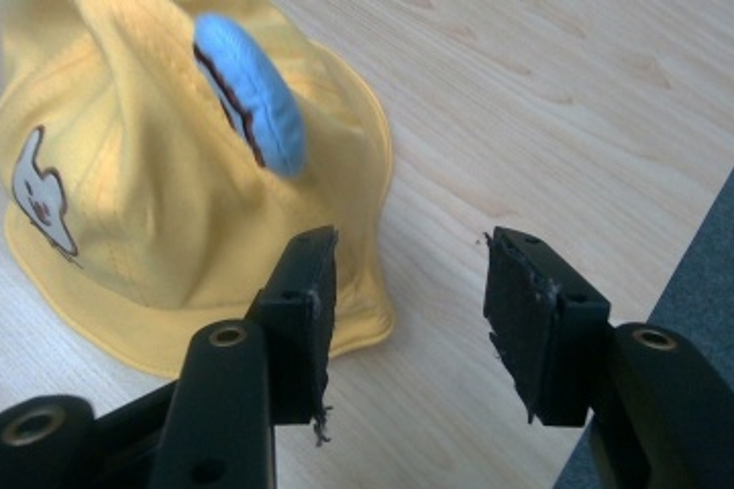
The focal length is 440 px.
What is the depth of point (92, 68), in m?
0.148
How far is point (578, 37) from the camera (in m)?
0.317
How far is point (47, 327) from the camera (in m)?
0.213
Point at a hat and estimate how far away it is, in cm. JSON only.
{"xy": [192, 135], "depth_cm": 13.1}
